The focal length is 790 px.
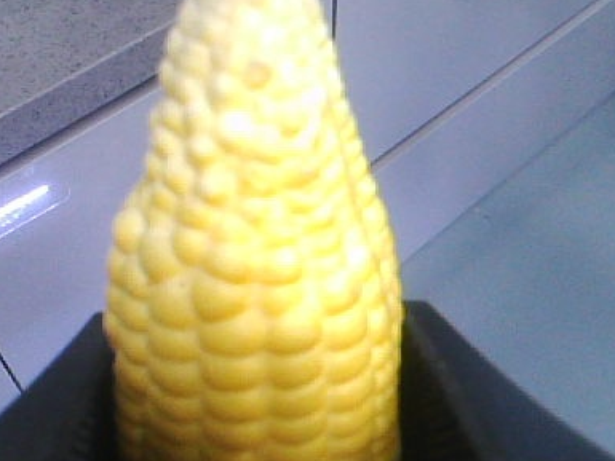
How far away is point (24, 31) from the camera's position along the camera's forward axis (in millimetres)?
563

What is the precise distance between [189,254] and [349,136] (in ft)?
0.077

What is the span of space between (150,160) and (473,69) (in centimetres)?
99.0

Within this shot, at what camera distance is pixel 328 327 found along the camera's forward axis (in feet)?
0.294

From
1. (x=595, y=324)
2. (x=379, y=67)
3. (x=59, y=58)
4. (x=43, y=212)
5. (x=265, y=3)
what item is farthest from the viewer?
(x=595, y=324)

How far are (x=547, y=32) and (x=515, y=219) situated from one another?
0.445m

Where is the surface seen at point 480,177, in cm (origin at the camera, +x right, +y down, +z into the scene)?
(28.3, -8.8, 132.0)

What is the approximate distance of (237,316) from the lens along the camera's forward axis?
87mm

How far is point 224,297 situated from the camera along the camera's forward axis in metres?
0.086

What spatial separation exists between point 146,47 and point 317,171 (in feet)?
1.693

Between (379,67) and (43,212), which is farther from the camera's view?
(379,67)

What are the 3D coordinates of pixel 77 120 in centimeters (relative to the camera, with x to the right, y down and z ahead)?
(-17.4, -8.3, 58.3)

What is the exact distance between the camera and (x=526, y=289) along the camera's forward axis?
1399mm

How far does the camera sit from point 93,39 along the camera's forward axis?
0.561 metres

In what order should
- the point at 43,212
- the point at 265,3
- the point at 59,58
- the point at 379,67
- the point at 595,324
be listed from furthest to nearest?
the point at 595,324 → the point at 379,67 → the point at 43,212 → the point at 59,58 → the point at 265,3

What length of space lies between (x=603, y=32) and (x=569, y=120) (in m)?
0.225

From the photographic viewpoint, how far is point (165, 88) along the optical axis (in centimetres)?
8.6

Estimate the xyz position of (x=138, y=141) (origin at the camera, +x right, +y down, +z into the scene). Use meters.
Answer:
(-0.138, -0.073, 0.633)

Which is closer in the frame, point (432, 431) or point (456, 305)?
point (432, 431)

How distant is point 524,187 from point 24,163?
44.95 inches

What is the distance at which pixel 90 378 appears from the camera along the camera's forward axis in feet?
0.308

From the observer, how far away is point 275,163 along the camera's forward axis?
83 mm
